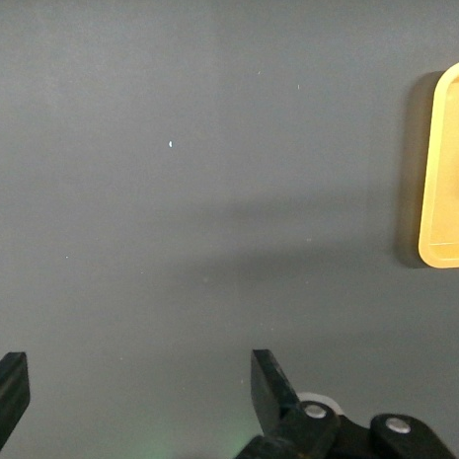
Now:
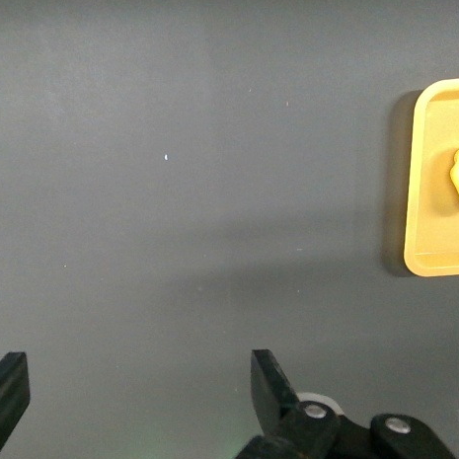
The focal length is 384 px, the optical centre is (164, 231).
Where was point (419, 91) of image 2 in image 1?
[439, 72]
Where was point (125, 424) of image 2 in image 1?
[130, 416]
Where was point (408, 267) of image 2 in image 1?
[422, 257]
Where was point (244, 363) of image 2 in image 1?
[250, 355]
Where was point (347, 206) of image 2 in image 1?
[360, 195]
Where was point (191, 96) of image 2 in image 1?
[197, 79]
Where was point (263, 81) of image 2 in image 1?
[272, 62]
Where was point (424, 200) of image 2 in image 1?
[441, 188]
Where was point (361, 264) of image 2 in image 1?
[373, 254]
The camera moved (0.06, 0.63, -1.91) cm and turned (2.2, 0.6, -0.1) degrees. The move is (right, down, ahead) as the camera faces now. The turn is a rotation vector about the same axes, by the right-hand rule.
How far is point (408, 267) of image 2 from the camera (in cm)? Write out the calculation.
Same point in image 1: (422, 257)
Lens distortion: small
With the camera's turn undone = (422, 257) rotated by (-2.2, -0.6, 0.1) degrees = (417, 272)
Parallax in x = 417 - 408 = 9 px, too small to triangulate
Depth by eye: about 54.0 cm
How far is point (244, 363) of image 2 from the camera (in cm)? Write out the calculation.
Same point in image 1: (250, 355)
Lens distortion: small
With the camera's turn undone = (250, 355) rotated by (-2.2, -0.6, 0.1) degrees = (247, 371)
Parallax in y = 371 - 363 = 8 px, too small to triangulate
Depth by eye: about 60.3 cm
